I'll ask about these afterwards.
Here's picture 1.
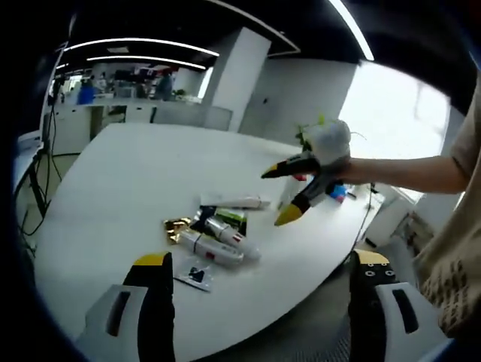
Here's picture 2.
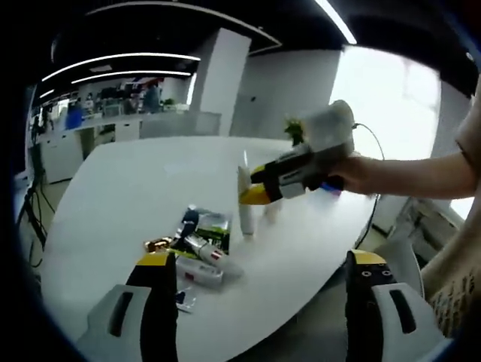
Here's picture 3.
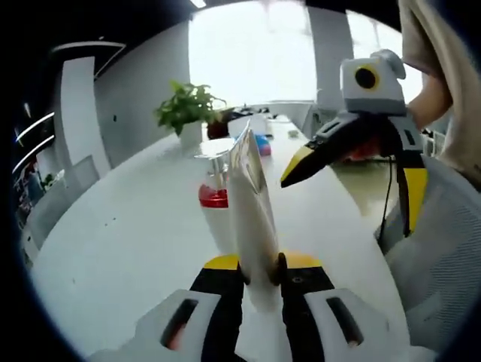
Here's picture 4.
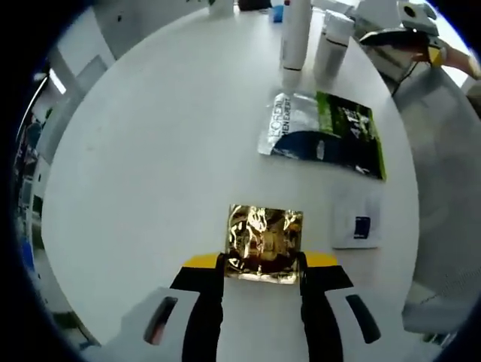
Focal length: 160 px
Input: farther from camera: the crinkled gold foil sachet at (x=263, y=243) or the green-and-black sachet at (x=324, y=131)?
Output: Farther: the green-and-black sachet
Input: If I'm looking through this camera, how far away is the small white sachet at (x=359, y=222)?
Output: I'd estimate 0.4 feet.
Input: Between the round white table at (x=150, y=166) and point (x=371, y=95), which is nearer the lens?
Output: It's the round white table at (x=150, y=166).
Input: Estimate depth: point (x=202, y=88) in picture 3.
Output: About 2.3 feet.
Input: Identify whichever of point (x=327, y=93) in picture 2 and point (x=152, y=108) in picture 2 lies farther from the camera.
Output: Looks like point (x=152, y=108) in picture 2.
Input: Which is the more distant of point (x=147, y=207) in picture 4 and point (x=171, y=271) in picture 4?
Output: Point (x=147, y=207) in picture 4 is further away.
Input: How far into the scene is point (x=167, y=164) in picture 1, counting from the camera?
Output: The depth is 1.6 feet.
